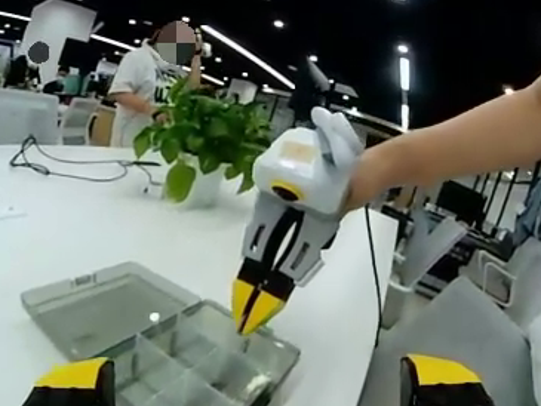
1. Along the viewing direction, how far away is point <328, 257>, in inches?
28.2 inches
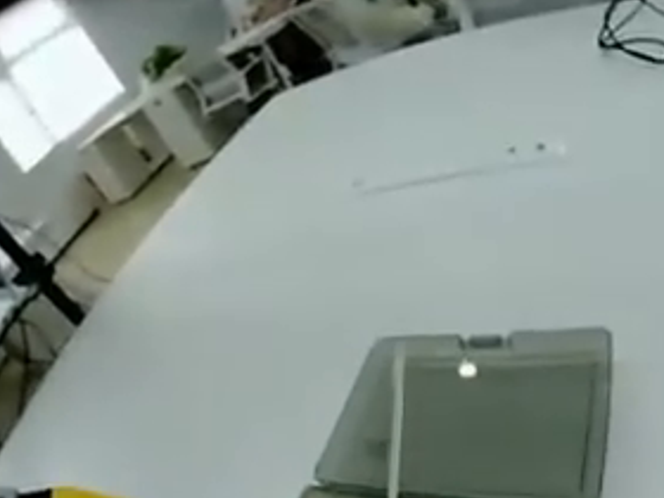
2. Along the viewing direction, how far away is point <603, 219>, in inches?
14.5 inches
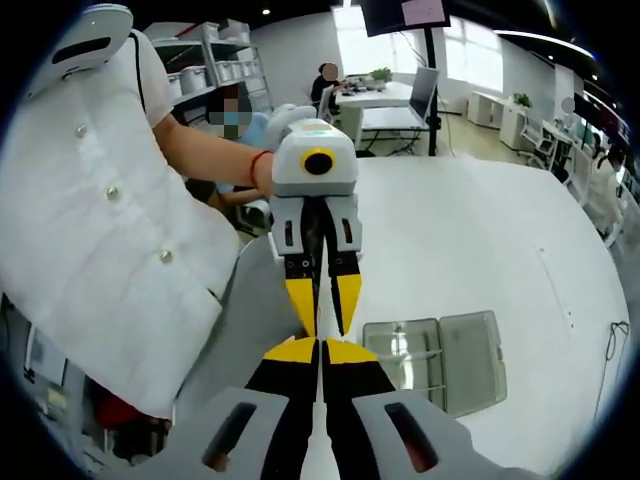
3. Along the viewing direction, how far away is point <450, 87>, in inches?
114.0 inches
